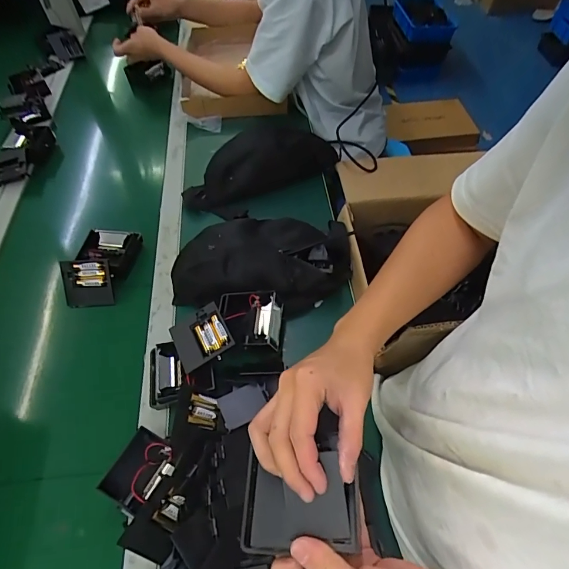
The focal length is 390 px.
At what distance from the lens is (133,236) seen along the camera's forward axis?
0.71 m

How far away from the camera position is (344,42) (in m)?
0.80

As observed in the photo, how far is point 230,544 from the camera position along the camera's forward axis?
42.0 centimetres

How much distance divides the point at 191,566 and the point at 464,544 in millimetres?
272

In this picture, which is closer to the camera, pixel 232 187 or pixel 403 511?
pixel 403 511

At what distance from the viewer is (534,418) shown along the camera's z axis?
249 millimetres

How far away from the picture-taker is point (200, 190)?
0.78 meters

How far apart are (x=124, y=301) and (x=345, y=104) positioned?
0.70m

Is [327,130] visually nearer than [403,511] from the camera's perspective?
No

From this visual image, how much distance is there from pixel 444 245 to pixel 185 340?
0.37 metres

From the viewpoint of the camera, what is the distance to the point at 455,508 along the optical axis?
29.5 centimetres

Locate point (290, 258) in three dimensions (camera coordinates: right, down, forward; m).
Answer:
(0.010, -0.041, 0.623)

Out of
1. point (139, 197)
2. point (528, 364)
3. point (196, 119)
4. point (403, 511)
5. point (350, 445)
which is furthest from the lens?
point (139, 197)

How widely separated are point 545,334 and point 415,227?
19.9 centimetres

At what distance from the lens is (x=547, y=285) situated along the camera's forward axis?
0.808 feet

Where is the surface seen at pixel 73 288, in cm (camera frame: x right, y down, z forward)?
(-36.1, 0.8, 67.1)

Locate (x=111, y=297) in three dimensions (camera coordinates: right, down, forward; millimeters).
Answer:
(-298, 22, 677)

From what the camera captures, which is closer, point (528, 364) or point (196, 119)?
point (528, 364)

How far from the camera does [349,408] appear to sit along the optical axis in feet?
1.01

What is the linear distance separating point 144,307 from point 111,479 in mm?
305

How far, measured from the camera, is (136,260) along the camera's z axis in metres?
0.70

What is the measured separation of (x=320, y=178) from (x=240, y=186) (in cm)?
16.4

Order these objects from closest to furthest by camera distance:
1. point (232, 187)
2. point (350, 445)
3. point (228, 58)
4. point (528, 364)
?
point (528, 364), point (350, 445), point (232, 187), point (228, 58)
